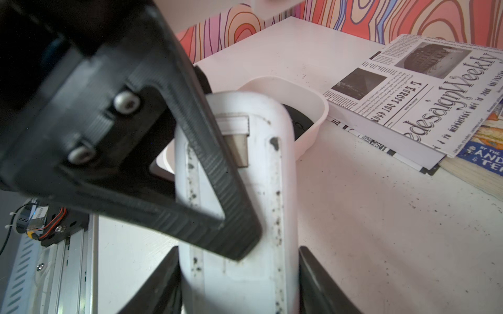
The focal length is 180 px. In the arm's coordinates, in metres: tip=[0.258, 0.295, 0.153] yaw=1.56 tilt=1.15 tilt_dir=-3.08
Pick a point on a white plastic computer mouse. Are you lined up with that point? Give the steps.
White plastic computer mouse: pixel (266, 189)
Going straight down, the gripper lands at: (244, 256)
Error right in the picture ~ 0.015 m
Error up in the picture ~ 0.014 m
Picture right, in the arm's axes = (cos(yaw), sin(yaw)) = (cos(1.56), sin(1.56)) = (0.011, 1.000)
Picture up, in the arm's axes = (-sin(yaw), cos(yaw)) = (-1.000, 0.011)
Move = error right * picture right + error up * picture up = 0.015 * (0.011, 1.000) + 0.014 * (-1.000, 0.011) = (-0.014, 0.015) m
New position = tip + move = (0.258, 0.295) + (-0.014, 0.015) = (0.244, 0.310) m
Distance to move = sqrt((-0.014)**2 + 0.015**2) = 0.021 m
Lined up (within 0.02 m)? 0.021 >= 0.02, so no
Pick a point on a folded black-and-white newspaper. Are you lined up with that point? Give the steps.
Folded black-and-white newspaper: pixel (408, 89)
Going straight down, the gripper lands at: (244, 256)
Error right in the picture ~ 0.250 m
Error up in the picture ~ 0.237 m
Picture right, in the arm's axes = (cos(yaw), sin(yaw)) = (cos(1.56), sin(1.56)) = (0.011, 1.000)
Picture up, in the arm's axes = (-sin(yaw), cos(yaw)) = (-1.000, 0.011)
Move = error right * picture right + error up * picture up = 0.250 * (0.011, 1.000) + 0.237 * (-1.000, 0.011) = (-0.234, 0.253) m
New position = tip + move = (0.258, 0.295) + (-0.234, 0.253) = (0.024, 0.548) m
Distance to move = sqrt((-0.234)**2 + 0.253**2) = 0.345 m
Lined up (within 0.02 m)? 0.345 >= 0.02, so no
